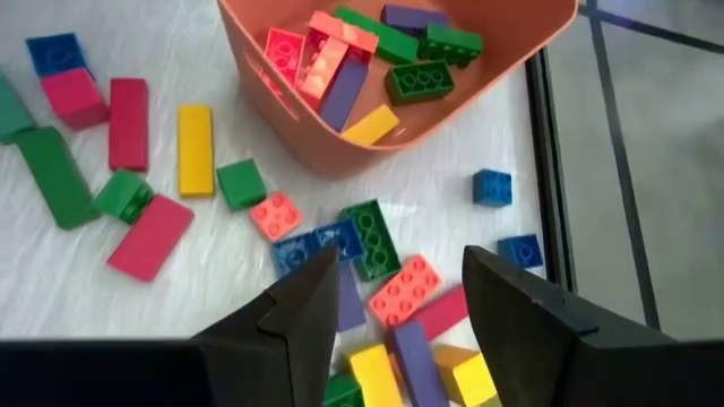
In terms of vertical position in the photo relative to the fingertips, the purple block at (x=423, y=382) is further down.
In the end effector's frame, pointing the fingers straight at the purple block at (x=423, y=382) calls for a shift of 1.4 inches right and 6.5 inches down.
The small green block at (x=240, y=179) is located 8.1 inches from the end effector's fingertips.
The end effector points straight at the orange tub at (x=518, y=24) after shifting 5.3 inches right and 3.6 inches up.
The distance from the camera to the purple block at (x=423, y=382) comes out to 10.7 inches.
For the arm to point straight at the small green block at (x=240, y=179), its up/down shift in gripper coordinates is 1.0 inches down.
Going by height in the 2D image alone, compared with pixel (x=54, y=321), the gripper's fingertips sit higher.
